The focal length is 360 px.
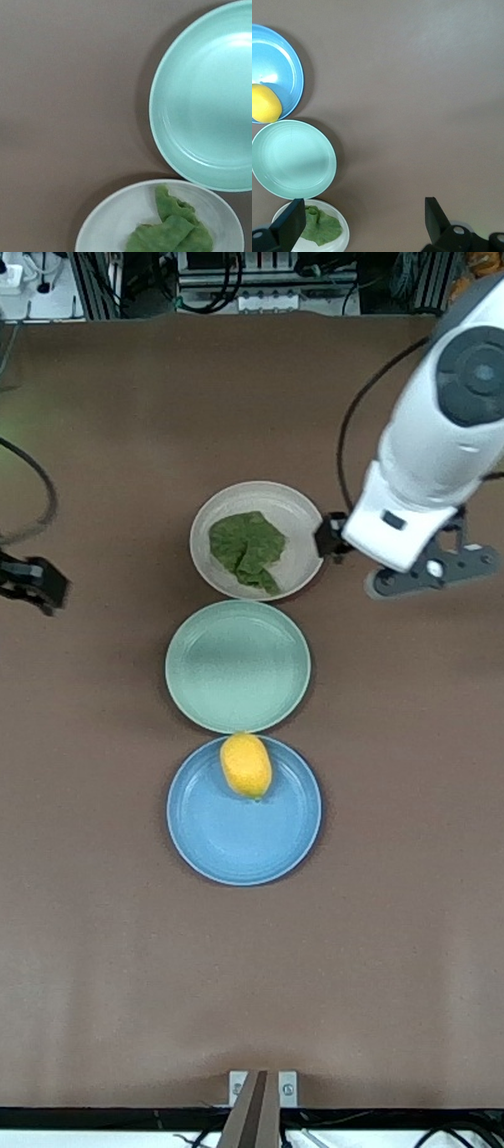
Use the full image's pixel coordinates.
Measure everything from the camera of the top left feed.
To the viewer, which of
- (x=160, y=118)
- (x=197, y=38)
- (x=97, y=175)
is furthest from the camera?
(x=97, y=175)

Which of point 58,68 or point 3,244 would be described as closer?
point 58,68

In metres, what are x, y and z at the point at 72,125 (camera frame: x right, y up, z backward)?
(-0.057, 0.000, -0.383)

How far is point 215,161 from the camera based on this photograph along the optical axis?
1.331 feet

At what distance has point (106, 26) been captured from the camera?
354mm

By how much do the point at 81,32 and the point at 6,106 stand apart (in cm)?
10.9

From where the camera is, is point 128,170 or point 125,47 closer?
point 125,47

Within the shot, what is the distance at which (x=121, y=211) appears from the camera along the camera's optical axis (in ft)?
1.358

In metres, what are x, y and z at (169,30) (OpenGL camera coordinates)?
(0.042, 0.094, -0.361)

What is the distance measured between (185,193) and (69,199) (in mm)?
134

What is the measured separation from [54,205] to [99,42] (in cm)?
19.2

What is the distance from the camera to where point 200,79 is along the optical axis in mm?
375

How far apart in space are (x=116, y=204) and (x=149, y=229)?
0.162 feet

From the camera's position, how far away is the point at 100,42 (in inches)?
14.10

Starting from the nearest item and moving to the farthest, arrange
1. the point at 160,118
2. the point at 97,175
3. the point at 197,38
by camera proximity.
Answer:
the point at 197,38 → the point at 160,118 → the point at 97,175

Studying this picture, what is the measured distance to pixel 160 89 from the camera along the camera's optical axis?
0.362 m

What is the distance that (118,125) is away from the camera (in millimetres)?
388

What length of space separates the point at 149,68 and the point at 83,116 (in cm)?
8.5

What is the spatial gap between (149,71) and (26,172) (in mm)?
175

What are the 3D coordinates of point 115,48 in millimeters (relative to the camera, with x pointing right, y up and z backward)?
(-11, 77, -362)

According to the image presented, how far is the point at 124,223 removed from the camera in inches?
16.54

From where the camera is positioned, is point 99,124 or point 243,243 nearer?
point 99,124

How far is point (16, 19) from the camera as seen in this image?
34.4cm
